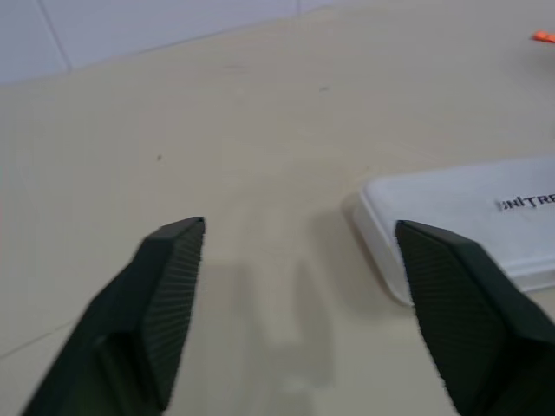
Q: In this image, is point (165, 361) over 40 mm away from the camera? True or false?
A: True.
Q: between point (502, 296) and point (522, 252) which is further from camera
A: Point (522, 252).
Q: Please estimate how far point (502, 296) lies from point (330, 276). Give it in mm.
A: About 130 mm.
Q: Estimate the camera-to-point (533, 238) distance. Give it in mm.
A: About 165 mm.
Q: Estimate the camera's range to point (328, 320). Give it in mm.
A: About 171 mm.
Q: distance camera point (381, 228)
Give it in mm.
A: About 184 mm.
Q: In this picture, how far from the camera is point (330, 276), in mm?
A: About 190 mm.
